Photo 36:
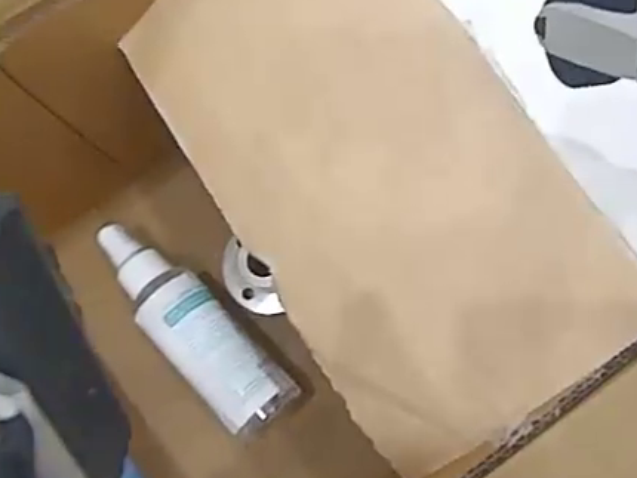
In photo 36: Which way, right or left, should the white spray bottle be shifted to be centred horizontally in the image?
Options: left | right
right

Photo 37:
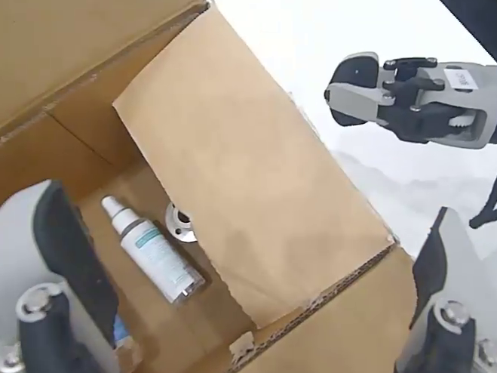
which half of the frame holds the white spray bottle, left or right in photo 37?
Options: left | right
left

